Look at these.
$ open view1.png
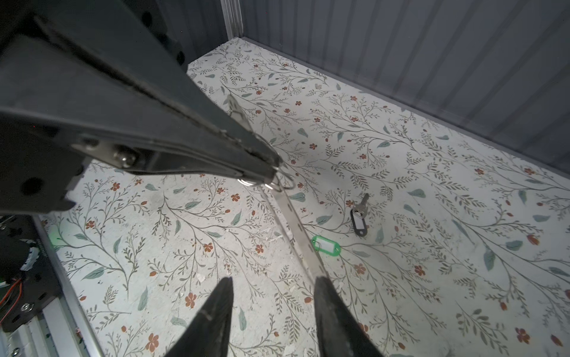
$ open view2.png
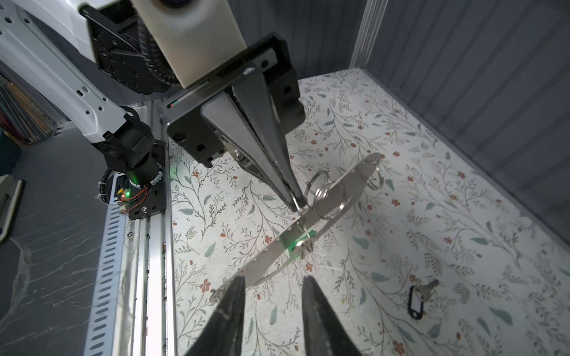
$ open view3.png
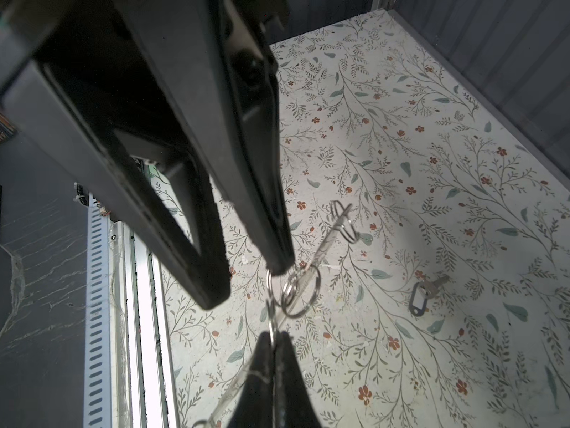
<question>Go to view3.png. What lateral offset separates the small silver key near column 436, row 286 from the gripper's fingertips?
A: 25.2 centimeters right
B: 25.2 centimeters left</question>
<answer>A: 25.2 centimeters right</answer>
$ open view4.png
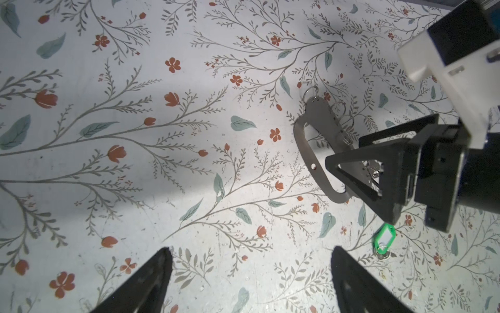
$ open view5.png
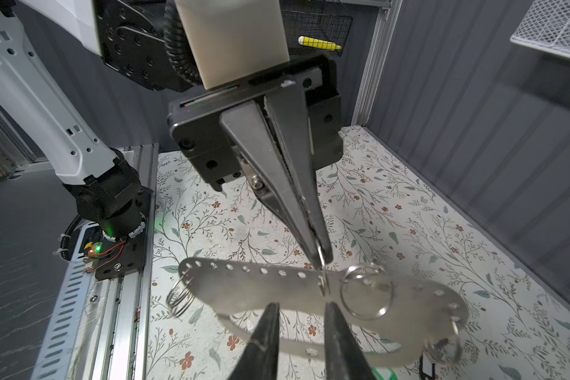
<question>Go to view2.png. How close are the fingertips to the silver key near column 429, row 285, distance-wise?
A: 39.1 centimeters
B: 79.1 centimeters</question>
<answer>A: 39.1 centimeters</answer>
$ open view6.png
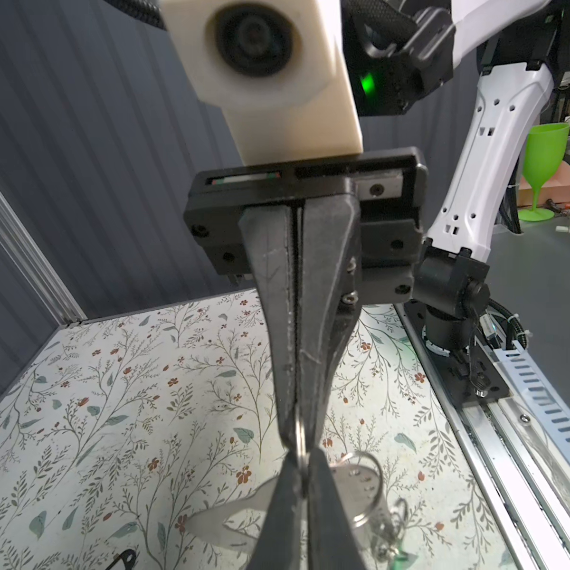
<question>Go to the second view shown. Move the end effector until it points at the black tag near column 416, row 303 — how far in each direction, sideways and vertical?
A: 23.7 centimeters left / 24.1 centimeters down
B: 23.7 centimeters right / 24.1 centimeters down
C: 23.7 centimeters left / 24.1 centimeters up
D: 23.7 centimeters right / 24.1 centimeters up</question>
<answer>B: 23.7 centimeters right / 24.1 centimeters down</answer>
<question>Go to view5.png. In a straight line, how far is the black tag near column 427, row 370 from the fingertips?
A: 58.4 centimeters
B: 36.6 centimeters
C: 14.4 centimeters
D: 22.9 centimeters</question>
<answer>B: 36.6 centimeters</answer>
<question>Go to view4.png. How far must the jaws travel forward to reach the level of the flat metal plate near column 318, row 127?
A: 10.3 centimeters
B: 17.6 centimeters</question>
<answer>B: 17.6 centimeters</answer>
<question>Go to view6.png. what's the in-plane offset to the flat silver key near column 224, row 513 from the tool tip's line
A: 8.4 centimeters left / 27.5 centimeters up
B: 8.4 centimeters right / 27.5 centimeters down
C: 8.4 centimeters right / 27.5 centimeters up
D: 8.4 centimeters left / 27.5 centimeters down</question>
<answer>D: 8.4 centimeters left / 27.5 centimeters down</answer>
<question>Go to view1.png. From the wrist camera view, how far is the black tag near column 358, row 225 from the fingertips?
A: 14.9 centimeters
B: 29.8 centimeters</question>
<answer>B: 29.8 centimeters</answer>
